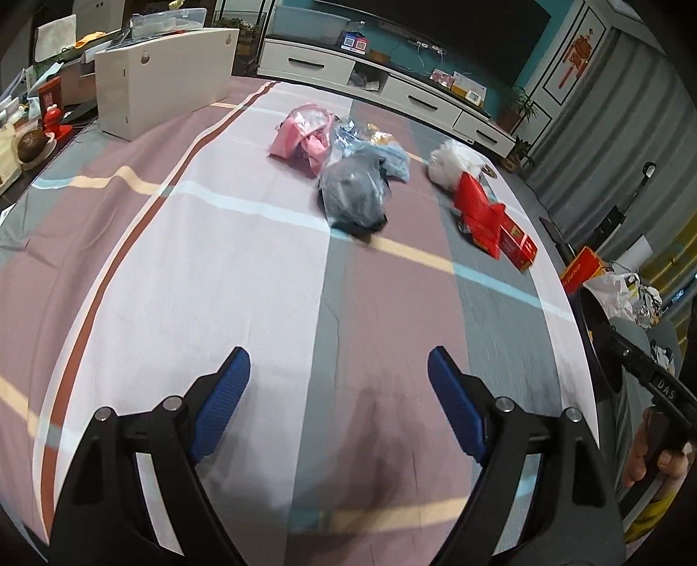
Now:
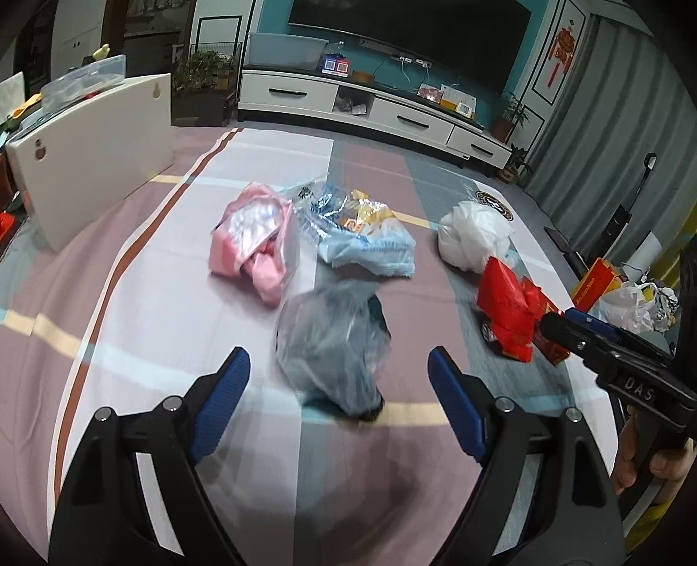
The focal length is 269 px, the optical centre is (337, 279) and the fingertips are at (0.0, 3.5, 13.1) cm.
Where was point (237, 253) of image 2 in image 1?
[301, 131]
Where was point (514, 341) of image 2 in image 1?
[482, 232]
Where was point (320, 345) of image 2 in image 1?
[351, 176]
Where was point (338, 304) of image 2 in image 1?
[361, 158]
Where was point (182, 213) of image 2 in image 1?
[242, 124]
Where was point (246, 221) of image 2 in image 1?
[307, 117]
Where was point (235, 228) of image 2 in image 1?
[300, 119]
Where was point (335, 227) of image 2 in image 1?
[356, 139]
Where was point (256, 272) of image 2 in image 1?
[310, 144]
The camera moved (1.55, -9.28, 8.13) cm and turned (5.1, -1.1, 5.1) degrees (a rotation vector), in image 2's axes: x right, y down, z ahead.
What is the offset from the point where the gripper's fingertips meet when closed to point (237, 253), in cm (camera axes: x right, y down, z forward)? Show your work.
Match in image 1: (301, 131)
Lens distortion: too large to triangulate
Depth by eye ≈ 13.9 cm
Right of the camera ≈ -5.5 cm
Down from the camera ≈ -1.4 cm
From the fingertips = (right, down, depth) - fingertips = (-5.5, -1.4, 13.9) - (0.0, 3.5, 13.1) = (-5.5, -4.9, 0.8) cm
Would closing now pinch that exact spot? no
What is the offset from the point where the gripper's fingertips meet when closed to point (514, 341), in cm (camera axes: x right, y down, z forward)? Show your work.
Match in image 1: (482, 232)
Lens distortion: too large to triangulate
Depth by eye ≈ 17.9 cm
Right of the camera ≈ 14.4 cm
Down from the camera ≈ 5.1 cm
From the fingertips = (right, down, depth) - fingertips = (14.4, 5.1, 17.9) - (0.0, 3.5, 13.1) = (14.4, 1.6, 4.8) cm
Would closing now pinch that exact spot? no
